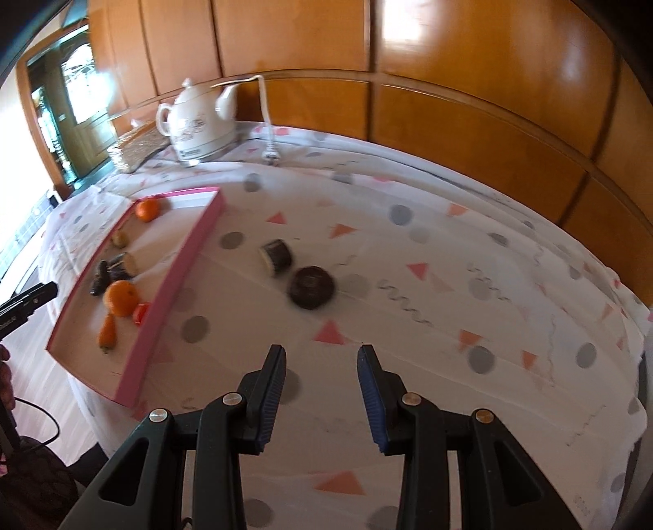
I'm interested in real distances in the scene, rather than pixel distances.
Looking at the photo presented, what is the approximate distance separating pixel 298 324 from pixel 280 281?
0.053 meters

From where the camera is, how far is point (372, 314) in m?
0.234

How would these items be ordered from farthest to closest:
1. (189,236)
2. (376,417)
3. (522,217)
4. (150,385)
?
1. (522,217)
2. (189,236)
3. (150,385)
4. (376,417)

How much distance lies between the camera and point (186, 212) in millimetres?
331

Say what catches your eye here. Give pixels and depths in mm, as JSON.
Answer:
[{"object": "carrot", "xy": [108, 334], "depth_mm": 195}, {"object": "cloth", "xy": [449, 326], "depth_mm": 222}]

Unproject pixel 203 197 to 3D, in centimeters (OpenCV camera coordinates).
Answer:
(-17.4, -12.8, 32.7)

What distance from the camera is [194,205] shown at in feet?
1.103

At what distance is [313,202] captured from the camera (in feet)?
1.085

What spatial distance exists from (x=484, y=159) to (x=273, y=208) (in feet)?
1.120

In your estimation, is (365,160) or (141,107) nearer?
(365,160)

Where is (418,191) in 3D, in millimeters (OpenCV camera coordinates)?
(128, -122, 295)

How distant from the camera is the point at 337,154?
40.1cm

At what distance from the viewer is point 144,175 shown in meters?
0.451

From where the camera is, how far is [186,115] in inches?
14.22

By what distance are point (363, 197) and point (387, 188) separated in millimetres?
37

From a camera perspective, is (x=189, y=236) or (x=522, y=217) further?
(x=522, y=217)

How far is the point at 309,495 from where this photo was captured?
138 mm

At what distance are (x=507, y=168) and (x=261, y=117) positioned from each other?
1.660ft
